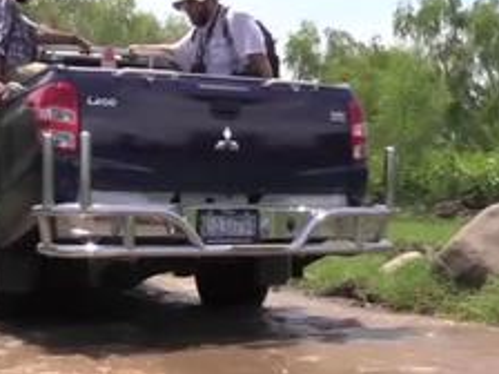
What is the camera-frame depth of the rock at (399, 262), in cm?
1035.9
